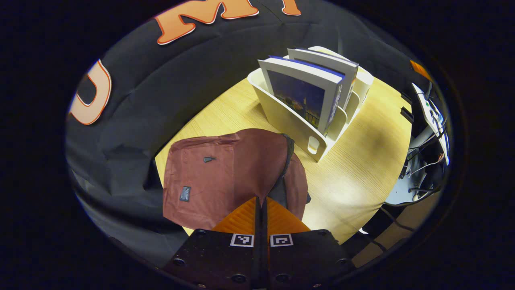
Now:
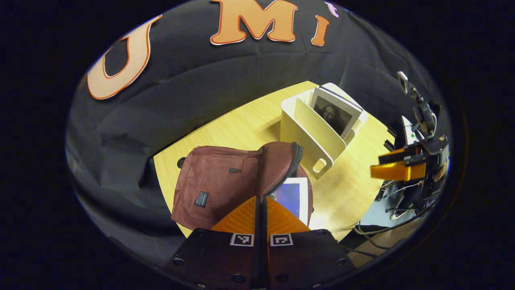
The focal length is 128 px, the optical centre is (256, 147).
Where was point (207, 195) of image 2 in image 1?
[189, 189]
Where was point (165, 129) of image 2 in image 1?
[155, 130]
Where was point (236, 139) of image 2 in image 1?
[222, 126]
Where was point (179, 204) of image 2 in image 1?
[168, 201]
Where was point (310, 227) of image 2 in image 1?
[311, 225]
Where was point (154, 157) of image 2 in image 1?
[155, 158]
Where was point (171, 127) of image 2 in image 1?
[159, 127]
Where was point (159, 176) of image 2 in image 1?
[160, 174]
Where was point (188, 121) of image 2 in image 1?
[173, 118]
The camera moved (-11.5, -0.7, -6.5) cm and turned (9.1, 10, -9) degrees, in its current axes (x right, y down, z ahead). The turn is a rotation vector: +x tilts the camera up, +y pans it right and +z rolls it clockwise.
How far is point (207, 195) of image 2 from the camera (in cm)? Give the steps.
Match in image 1: (189, 189)
Lens distortion: too large to triangulate
Depth ≈ 31.8 cm
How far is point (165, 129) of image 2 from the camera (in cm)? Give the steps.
Match in image 1: (155, 130)
Lens distortion: too large to triangulate
Depth ≈ 40.0 cm
